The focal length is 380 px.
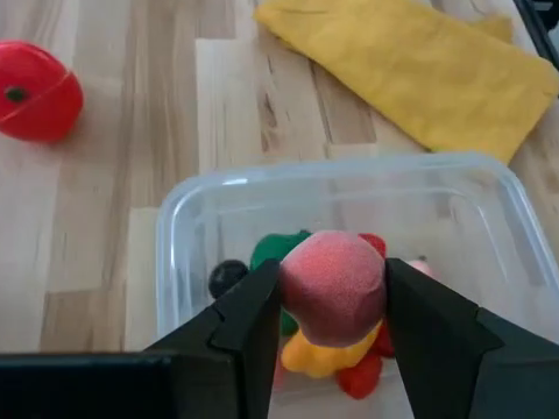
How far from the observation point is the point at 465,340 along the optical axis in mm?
61

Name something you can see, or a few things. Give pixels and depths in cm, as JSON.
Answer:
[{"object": "pink round toy fruit", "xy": [332, 286], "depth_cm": 9.3}]

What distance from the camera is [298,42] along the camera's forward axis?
0.974 feet

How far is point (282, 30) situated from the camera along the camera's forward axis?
299mm

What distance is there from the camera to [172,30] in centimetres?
30.5

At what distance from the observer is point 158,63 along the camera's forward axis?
0.956 feet

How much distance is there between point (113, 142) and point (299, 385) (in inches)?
7.75

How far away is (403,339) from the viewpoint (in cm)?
8.6

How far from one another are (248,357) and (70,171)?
23.2 cm

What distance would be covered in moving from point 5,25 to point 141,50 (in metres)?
0.098

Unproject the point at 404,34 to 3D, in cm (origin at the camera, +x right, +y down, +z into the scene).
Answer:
(10.6, -14.8, 31.2)

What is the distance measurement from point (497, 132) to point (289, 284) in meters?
0.267

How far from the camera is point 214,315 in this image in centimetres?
6.9

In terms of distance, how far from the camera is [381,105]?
0.287 meters

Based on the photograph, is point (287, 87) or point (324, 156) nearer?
point (324, 156)

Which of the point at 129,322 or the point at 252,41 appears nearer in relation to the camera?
the point at 129,322

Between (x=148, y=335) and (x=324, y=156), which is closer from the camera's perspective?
(x=148, y=335)

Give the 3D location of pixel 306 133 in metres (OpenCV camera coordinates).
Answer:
(0.021, -0.056, 0.279)
